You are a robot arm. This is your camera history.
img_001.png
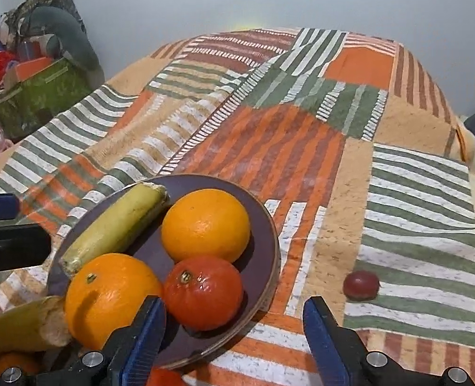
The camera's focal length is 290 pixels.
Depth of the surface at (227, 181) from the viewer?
27.6 cm.
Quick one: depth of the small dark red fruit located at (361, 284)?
18.7 cm.
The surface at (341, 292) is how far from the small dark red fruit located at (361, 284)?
1.8 cm.
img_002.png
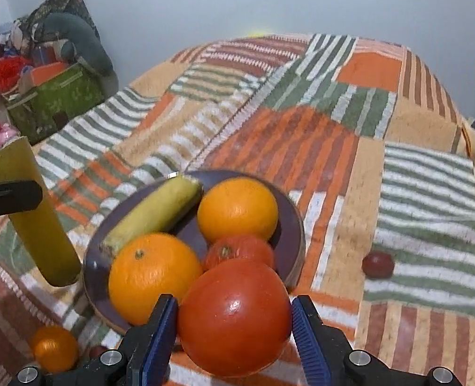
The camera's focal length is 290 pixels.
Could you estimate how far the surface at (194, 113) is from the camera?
47.3 cm.
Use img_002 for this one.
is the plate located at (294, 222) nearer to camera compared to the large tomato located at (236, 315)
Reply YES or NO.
NO.
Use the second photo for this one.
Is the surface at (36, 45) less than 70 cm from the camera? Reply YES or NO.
NO.
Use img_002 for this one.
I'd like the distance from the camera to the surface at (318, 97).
44.1 cm.
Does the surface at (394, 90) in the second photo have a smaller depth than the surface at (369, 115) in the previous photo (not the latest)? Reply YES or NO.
NO.
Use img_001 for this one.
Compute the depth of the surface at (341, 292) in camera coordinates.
19.8 cm.
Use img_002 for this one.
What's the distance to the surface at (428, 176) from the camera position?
28.2 cm.
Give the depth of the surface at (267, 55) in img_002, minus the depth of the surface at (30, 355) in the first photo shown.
43.1 cm.
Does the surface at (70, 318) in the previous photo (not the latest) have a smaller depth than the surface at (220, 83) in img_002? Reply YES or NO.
YES.
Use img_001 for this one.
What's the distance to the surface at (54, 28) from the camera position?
116.8 cm.
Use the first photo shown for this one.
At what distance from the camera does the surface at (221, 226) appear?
19.2 cm.
